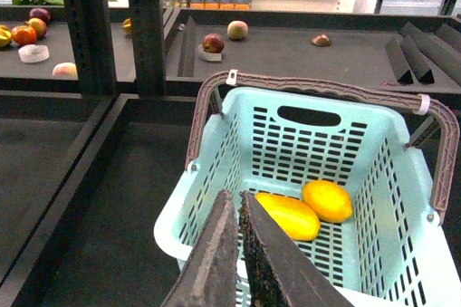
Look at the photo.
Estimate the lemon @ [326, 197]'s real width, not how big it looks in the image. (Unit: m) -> Around 0.079 metres
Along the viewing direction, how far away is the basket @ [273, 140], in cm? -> Around 65.3 centimetres
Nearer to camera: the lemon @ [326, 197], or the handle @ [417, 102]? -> The handle
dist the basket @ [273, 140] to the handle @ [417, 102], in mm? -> Around 297 millimetres
